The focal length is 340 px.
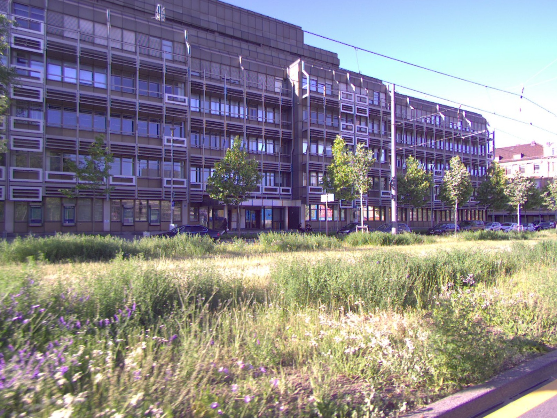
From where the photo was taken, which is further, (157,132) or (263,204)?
(263,204)

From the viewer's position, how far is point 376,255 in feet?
24.9

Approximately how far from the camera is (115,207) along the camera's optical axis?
3930cm

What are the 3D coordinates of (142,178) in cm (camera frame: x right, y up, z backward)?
(-1350, 291, -3335)

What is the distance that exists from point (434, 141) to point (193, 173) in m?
44.5

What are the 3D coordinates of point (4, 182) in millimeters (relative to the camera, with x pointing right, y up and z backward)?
(-22229, 2086, -26671)

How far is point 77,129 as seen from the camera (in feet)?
100.0

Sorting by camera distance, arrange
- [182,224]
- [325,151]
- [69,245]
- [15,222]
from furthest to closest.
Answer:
[325,151] → [182,224] → [15,222] → [69,245]

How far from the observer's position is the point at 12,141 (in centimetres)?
2713

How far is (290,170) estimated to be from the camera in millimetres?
44139

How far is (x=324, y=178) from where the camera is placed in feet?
122

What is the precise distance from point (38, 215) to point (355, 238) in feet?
88.6

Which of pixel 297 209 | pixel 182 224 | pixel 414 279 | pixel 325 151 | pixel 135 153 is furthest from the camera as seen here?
pixel 325 151

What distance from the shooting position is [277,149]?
142ft

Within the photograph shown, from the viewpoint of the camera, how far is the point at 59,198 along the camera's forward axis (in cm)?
2967

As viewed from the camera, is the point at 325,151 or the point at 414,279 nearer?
the point at 414,279

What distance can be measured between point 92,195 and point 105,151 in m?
7.32

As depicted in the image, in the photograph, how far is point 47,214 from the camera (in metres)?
29.3

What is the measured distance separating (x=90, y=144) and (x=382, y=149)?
38318 millimetres

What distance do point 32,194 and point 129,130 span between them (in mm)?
9850

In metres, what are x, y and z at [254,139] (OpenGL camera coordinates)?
(-3.05, 8.38, -43.01)

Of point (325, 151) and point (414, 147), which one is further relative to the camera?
point (414, 147)

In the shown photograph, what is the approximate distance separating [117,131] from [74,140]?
395 centimetres
